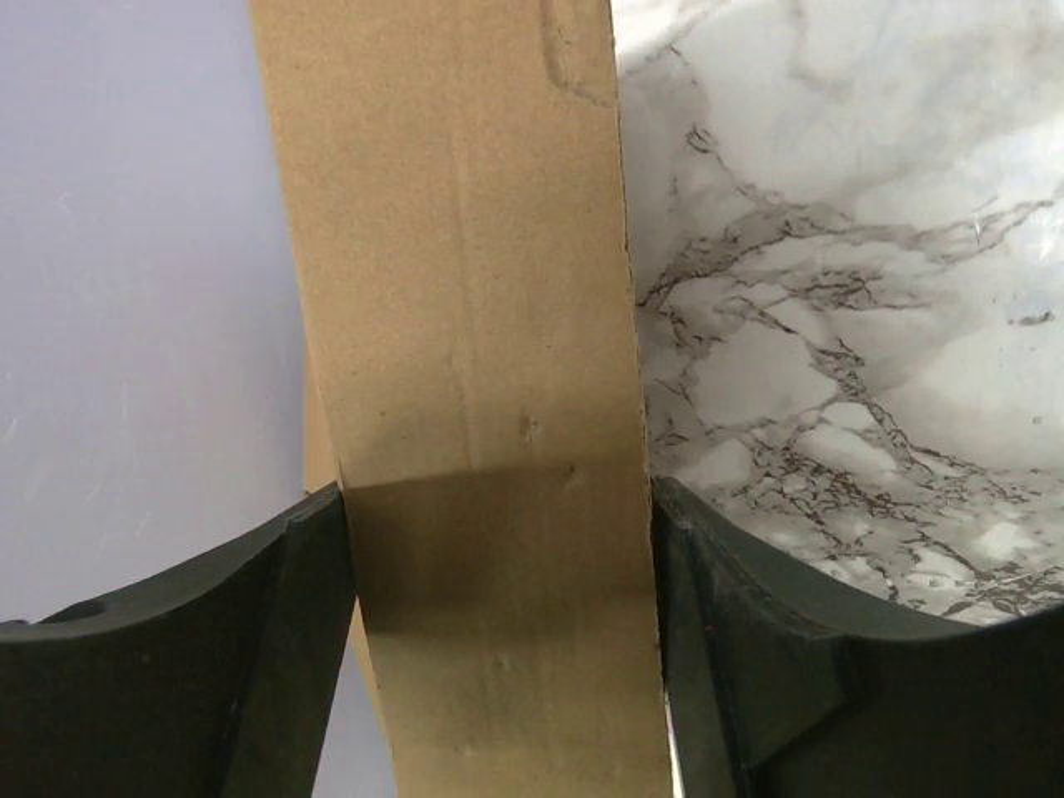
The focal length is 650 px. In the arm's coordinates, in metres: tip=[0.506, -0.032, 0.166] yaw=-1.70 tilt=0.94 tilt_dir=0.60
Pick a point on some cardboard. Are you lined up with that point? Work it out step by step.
Cardboard: pixel (449, 150)
Spot straight below the gripper: (506, 488)
Gap right in the image: about 0.010 m, ignoring height (the point only appears left of the landing spot because of the viewpoint)
Gap up in the image: about 0.069 m
Image right, in the arm's axes = (cos(yaw), sin(yaw)) = (cos(-1.70), sin(-1.70)) = (-0.129, -0.992)
Image up, in the arm's axes = (-sin(yaw), cos(yaw)) = (0.992, -0.129)
Move = gap right * image right + gap up * image up = 0.010 * (-0.129, -0.992) + 0.069 * (0.992, -0.129) = (0.067, -0.019) m
Goal = tip + move = (0.506, -0.032) + (0.067, -0.019) = (0.573, -0.051) m
Length of the move = sqrt(0.067^2 + (-0.019)^2) = 0.070 m
Lined up (within 0.02 m)? 0.070 >= 0.02, so no
